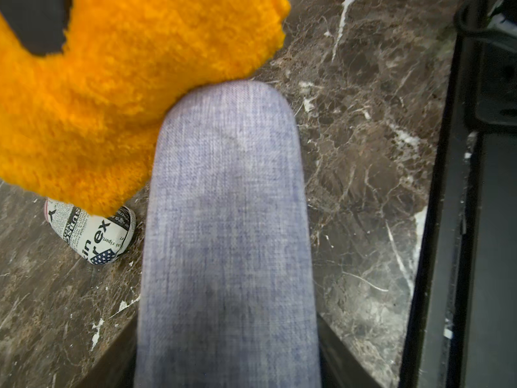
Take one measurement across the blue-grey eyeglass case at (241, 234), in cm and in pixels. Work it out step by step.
Physical size ≈ 5.9 cm
Edge pixels: (145, 234), (308, 234)
Size in the image = 308 − 145 = 163 px
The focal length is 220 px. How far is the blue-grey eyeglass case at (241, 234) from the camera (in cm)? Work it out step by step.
Distance = focal length × physical size / size in the image = 220 × 5.9 / 163 = 8.0 cm
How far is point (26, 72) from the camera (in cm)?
7.3
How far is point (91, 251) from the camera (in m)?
0.209
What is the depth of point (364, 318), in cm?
14.1
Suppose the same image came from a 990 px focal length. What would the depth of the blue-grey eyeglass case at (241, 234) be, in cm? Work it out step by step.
Distance = focal length × physical size / size in the image = 990 × 5.9 / 163 = 35.8 cm
